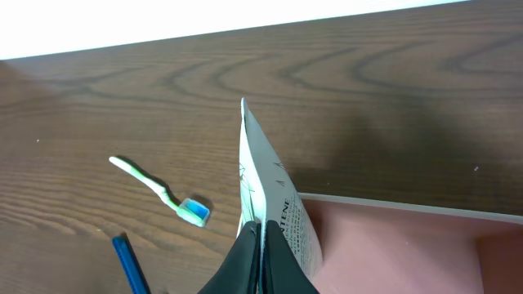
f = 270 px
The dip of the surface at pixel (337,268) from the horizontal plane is 1°.
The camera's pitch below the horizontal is 61°.
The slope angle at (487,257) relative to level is 86°.
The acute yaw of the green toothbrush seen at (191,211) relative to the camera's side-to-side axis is 28°.
